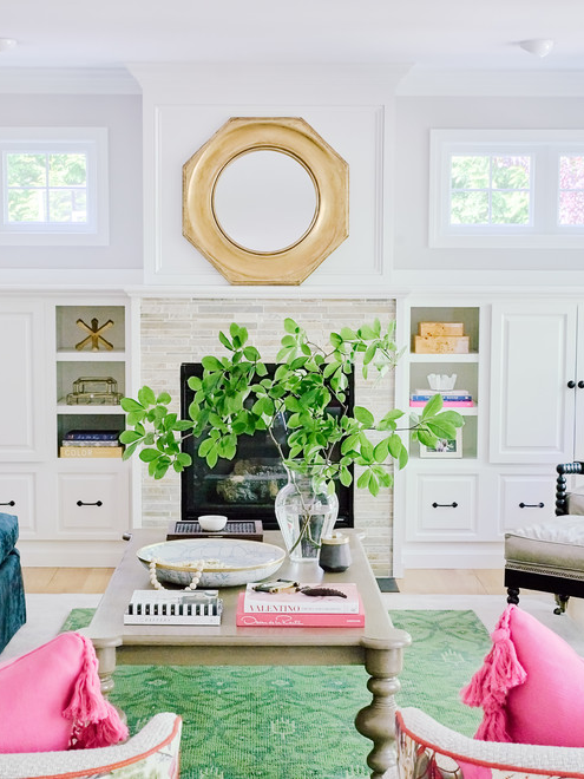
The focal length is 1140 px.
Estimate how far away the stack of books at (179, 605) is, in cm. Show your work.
Endpoints: (125, 609), (222, 609)
Actual span ~ 25.4 cm
Span in pixels = 222 - 125 = 97 px
Distance = focal length * actual span / span in pixels = 1140 * 25.4 / 97 = 298.5 cm
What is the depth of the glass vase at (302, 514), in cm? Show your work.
Endpoints: (307, 469), (307, 561)
Actual span ~ 28.0 cm
Span in pixels = 561 - 469 = 92 px
Distance = focal length * actual span / span in pixels = 1140 * 28.0 / 92 = 347.0 cm
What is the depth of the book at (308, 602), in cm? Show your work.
Endpoints: (242, 599), (359, 599)
Actual span ~ 30.6 cm
Span in pixels = 359 - 242 = 117 px
Distance = focal length * actual span / span in pixels = 1140 * 30.6 / 117 = 298.2 cm
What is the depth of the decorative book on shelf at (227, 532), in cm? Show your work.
Endpoints: (168, 530), (262, 530)
Actual span ~ 31.3 cm
Span in pixels = 262 - 168 = 94 px
Distance = focal length * actual span / span in pixels = 1140 * 31.3 / 94 = 379.6 cm
